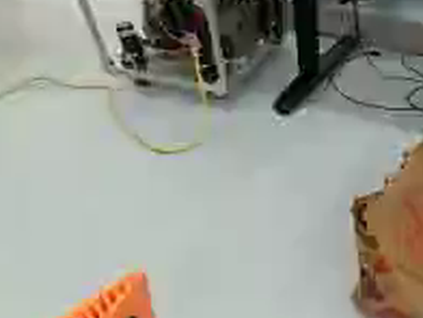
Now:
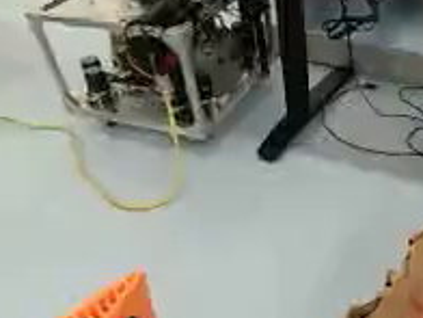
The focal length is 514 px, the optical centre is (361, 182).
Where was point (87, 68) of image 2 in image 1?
[122, 31]
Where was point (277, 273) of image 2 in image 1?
[292, 202]
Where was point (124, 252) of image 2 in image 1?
[155, 189]
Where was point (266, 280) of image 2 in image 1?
[283, 207]
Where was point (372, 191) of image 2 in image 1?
[375, 138]
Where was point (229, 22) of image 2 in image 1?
out of view
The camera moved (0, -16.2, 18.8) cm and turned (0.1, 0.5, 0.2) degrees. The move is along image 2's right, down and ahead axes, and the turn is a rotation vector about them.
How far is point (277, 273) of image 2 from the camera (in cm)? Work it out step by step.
Same point in image 1: (292, 202)
Lens distortion: small
Without the rotation = (292, 202) rotated by (-0.1, -0.5, -0.2) degrees = (287, 203)
Shift in y = 203 - 273 = -70 px
Pixels from centre = 203 - 182 = 21 px
Depth = (focal length * move down - pixels from centre * move ahead) / shift = (514 * (-16.2) - 21 * 18.8) / (-70) = (-8326.8 - 394.8) / (-70) = -8721.6 / (-70) = 124.6 cm
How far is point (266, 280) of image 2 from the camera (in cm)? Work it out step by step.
Same point in image 1: (283, 207)
Lens distortion: small
Without the rotation = (283, 207) rotated by (-0.1, -0.5, -0.2) degrees = (278, 208)
Shift in y = 208 - 280 = -72 px
Pixels from centre = 208 - 182 = 26 px
Depth = (focal length * move down - pixels from centre * move ahead) / shift = (514 * (-16.2) - 26 * 18.8) / (-72) = (-8326.8 - 488.8) / (-72) = -8815.6 / (-72) = 122.4 cm
